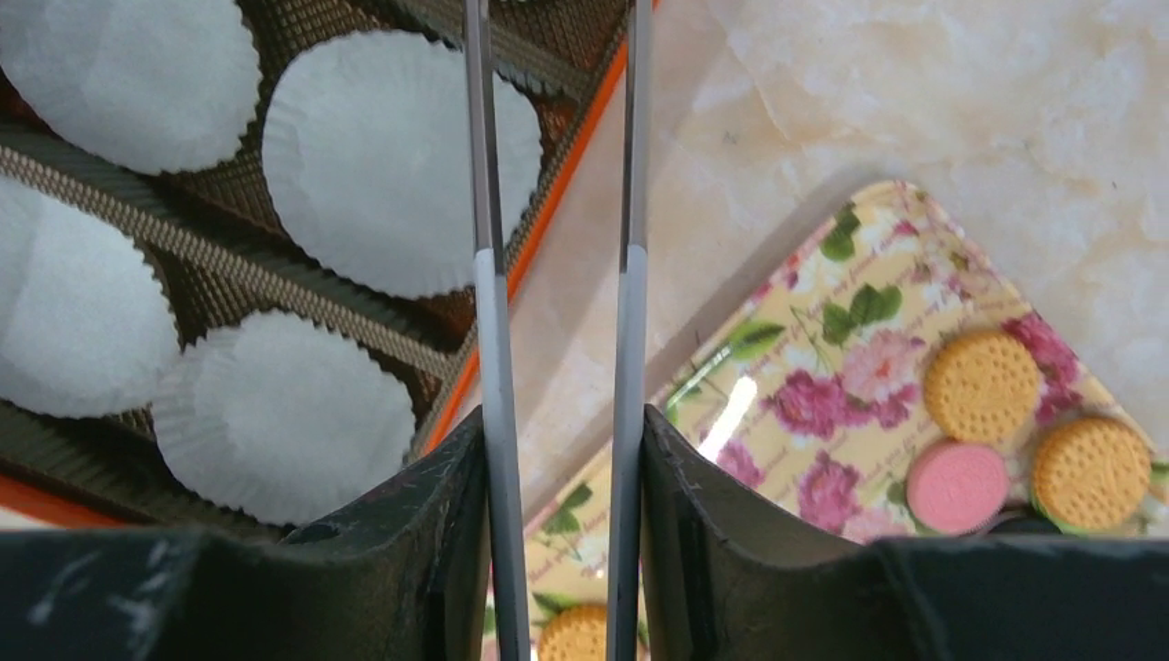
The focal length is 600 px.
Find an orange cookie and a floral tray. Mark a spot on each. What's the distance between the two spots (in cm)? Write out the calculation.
Orange cookie: pixel (984, 378), depth ≈ 25.0 cm
Floral tray: pixel (793, 400), depth ≈ 26.0 cm
Gap across the image ≈ 7.9 cm
Depth gap = 26.0 - 25.0 = 1.0 cm
Total distance = √(gap across the image² + depth gap²) = √(7.9² + 1.0²) = 8.0 cm
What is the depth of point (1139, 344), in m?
0.27
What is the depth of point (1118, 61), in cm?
23.9
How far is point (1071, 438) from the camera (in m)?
0.25
